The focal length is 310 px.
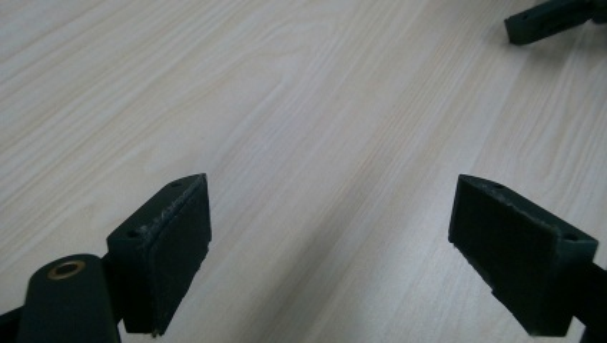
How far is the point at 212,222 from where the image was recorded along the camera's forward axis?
0.158 m

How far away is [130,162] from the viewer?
0.547ft

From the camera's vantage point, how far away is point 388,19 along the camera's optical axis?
0.223 m

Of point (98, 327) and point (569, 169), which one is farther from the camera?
point (569, 169)

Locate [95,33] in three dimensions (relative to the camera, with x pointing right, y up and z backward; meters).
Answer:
(-0.135, 0.090, -0.200)

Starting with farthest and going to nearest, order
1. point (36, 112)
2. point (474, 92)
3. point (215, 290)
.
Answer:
point (474, 92), point (36, 112), point (215, 290)

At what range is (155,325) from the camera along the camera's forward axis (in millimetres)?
66

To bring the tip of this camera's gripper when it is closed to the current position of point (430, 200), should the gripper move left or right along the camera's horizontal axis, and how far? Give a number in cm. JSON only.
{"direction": "right", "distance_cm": 6.0}

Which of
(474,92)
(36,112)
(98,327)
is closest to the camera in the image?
(98,327)

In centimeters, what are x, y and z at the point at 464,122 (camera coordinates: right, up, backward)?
(10.0, 3.1, -19.2)

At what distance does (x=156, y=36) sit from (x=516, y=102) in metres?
0.239

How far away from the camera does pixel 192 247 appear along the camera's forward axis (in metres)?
0.082

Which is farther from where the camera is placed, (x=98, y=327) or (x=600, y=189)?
(x=600, y=189)

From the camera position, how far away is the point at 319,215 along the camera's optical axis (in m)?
0.163

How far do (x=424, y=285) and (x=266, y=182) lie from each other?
9.5 cm

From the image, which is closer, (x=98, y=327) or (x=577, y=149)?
(x=98, y=327)

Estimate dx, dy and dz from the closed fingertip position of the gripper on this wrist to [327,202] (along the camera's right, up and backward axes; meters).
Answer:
(0.003, -0.009, -0.053)

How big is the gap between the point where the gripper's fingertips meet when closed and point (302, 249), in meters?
0.054

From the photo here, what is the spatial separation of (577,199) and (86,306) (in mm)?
230

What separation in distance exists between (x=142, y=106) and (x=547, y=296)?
197mm

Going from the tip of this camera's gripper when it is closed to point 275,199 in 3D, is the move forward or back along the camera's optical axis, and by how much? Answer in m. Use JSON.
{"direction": "forward", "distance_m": 0.051}

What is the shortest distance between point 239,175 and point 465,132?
0.453ft

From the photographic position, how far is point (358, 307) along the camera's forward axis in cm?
14.7

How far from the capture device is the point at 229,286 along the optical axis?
5.79 inches

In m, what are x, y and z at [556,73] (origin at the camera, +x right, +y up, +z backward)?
(0.175, 0.068, -0.213)

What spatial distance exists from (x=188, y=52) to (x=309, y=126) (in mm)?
94

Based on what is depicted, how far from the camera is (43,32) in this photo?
0.648 ft
